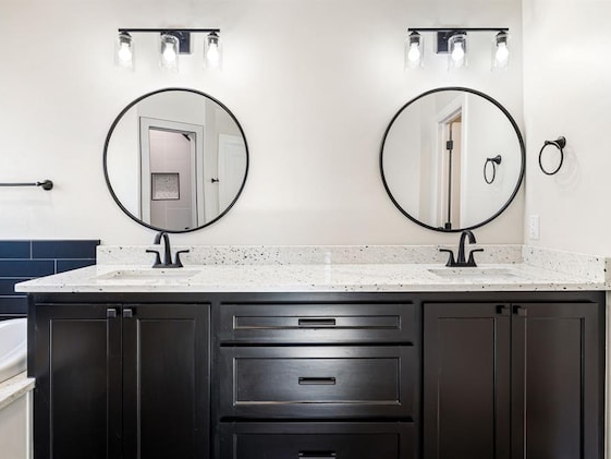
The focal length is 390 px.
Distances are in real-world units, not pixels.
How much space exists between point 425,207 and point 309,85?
35.5 inches

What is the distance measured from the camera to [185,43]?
2.06 metres

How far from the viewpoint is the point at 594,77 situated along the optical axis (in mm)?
1485

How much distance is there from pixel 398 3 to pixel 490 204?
3.90ft

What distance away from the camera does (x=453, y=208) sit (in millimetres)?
2059

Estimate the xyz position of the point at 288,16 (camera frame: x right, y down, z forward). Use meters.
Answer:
(-0.09, -1.14, 2.09)

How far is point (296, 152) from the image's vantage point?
2086 mm

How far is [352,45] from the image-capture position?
2.08 metres

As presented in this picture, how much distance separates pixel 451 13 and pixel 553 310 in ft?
5.28

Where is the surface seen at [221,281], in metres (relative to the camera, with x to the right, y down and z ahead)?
(-0.33, 0.21, 1.55)

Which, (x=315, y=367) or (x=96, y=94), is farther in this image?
(x=96, y=94)

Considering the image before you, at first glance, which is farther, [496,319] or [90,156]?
[90,156]

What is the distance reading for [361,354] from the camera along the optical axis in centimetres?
147

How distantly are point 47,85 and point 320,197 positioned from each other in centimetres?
157

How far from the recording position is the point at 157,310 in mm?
1487

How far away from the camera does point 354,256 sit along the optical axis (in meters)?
2.07

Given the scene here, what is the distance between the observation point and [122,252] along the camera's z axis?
2.08m

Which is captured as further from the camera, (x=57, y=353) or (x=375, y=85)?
(x=375, y=85)

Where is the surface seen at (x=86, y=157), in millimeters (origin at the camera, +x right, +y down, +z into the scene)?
(-1170, -384, 2105)

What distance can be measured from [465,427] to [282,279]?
2.93 feet

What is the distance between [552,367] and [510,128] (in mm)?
1243
